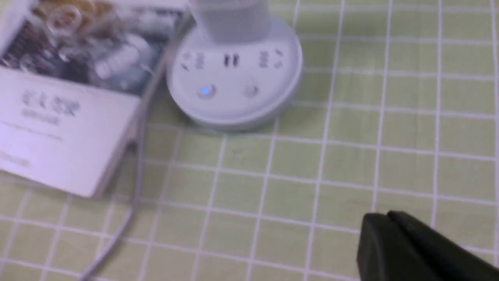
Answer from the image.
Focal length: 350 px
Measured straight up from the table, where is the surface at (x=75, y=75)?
It's 3.6 cm up.

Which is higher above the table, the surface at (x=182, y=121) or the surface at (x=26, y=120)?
The surface at (x=26, y=120) is higher.

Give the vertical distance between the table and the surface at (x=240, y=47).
Its height is 3.0 cm.

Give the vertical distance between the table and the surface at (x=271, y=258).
It's 0.0 cm up.

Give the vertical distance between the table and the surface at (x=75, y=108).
It's 3.9 cm up.

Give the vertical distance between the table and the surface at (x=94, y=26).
It's 3.1 cm up.

